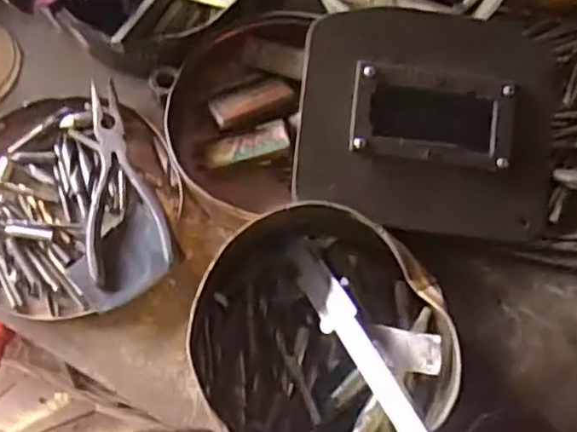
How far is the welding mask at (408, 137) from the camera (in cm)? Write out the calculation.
Edges: (300, 110), (555, 110)
Real size: about 20.9 cm
Size in pixels = 555 - 300 = 255 px
Focal length: about 670 px
Distance = focal length * real size / size in pixels = 670 * 20.9 / 255 = 54.9 cm
